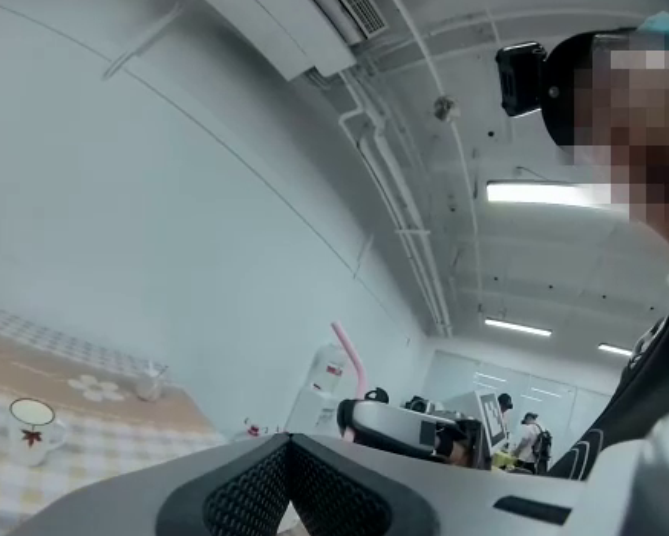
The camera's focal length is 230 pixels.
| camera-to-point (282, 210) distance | 1.75 metres |
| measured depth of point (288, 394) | 1.78 metres |
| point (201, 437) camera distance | 0.49 metres |
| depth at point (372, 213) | 2.84 metres |
